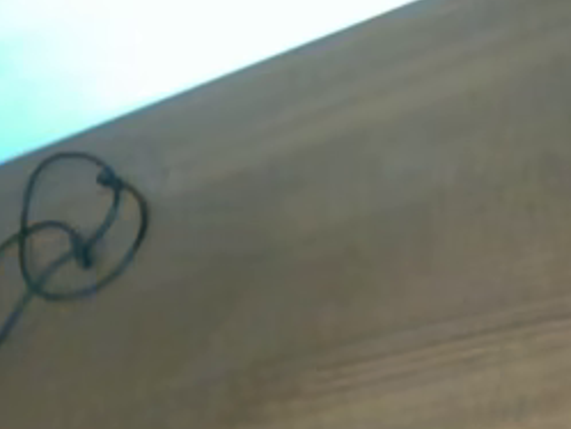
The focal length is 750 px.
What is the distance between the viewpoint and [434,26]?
780 mm

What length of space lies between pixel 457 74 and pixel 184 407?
0.405 meters

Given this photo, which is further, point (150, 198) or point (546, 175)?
point (150, 198)

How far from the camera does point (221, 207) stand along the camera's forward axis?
0.798m

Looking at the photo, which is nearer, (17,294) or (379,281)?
(379,281)

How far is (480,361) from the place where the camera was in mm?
562

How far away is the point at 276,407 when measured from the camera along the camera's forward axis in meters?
0.638

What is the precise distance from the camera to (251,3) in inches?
32.69

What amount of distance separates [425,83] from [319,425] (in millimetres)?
351

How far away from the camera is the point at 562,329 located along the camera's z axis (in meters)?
0.539

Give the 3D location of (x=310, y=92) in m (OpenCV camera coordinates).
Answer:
(0.031, -0.128, 0.821)

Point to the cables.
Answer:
[51, 248]

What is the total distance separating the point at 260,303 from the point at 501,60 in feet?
1.073

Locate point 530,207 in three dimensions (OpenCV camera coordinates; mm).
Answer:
(208, -7, 609)

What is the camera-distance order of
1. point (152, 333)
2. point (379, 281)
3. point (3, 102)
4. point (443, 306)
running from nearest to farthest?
1. point (443, 306)
2. point (379, 281)
3. point (152, 333)
4. point (3, 102)

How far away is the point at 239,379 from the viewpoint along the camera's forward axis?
674mm

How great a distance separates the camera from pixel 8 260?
3.045ft

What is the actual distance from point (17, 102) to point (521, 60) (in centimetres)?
58.1
